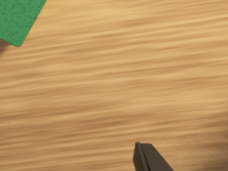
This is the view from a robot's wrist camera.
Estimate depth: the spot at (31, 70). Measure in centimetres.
24.9 cm
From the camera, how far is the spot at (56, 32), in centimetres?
23.5 cm
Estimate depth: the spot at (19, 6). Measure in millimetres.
194 mm
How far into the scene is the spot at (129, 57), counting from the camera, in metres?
0.255 m
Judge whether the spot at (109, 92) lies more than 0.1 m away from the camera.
yes
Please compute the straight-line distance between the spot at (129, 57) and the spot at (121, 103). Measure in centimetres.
4.1 cm
